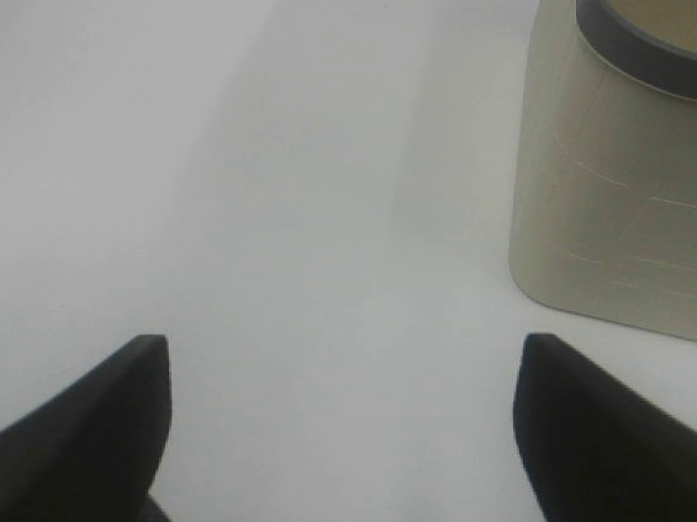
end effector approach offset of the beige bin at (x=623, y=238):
19.3 centimeters
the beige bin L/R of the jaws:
right
